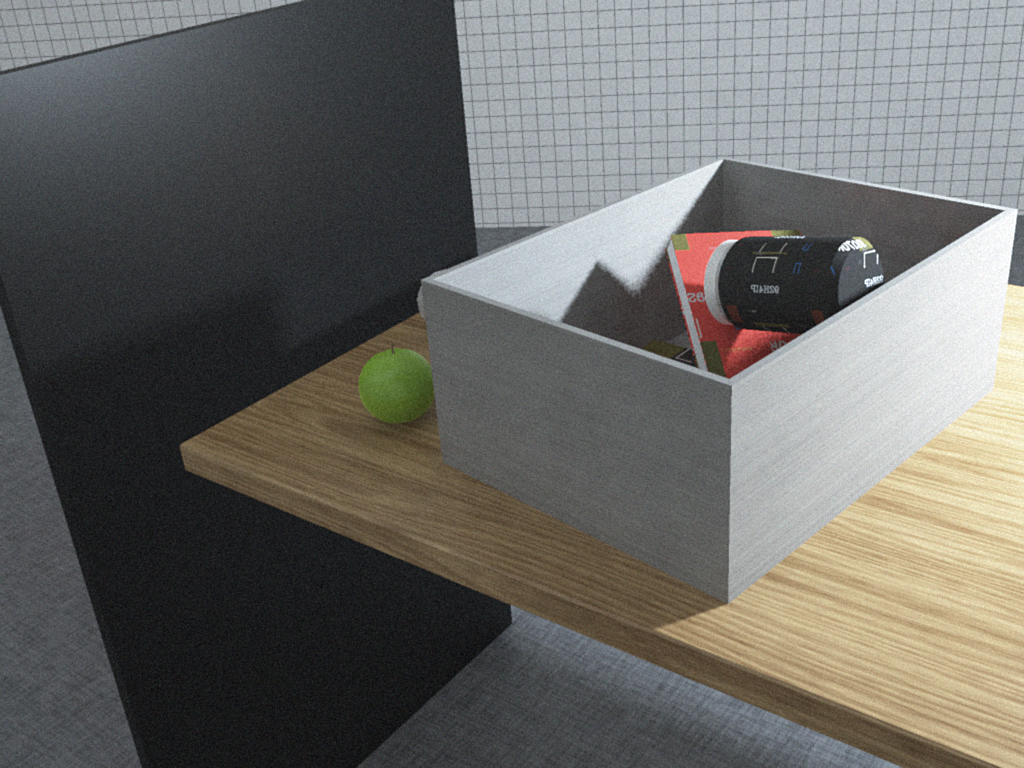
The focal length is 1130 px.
Question: Determine the distance from the jar seen at x=788, y=280 to the spot at x=817, y=513.
[a] 31.6 centimeters
[b] 18.1 centimeters
Answer: [b]

Question: From the spot at x=758, y=153, how far is the spot at x=871, y=189?
[a] 167.0 centimeters
[b] 275.5 centimeters
[c] 454.6 centimeters
Answer: [b]

Question: Next: the jar seen at x=788, y=280 or the spot at x=558, y=632, which is closer to the camera?
[a] the spot at x=558, y=632
[b] the jar seen at x=788, y=280
Answer: [b]

Question: what depth is the spot at x=393, y=747 at
[a] 93.6 centimeters
[b] 176.8 centimeters
Answer: [b]

Question: What distance is the spot at x=726, y=492 from the camera at?
[a] 45.3 centimeters
[b] 73.8 centimeters
Answer: [b]

Question: Estimate the camera's range to the spot at x=581, y=318.
[a] 104.2 centimeters
[b] 216.5 centimeters
Answer: [a]

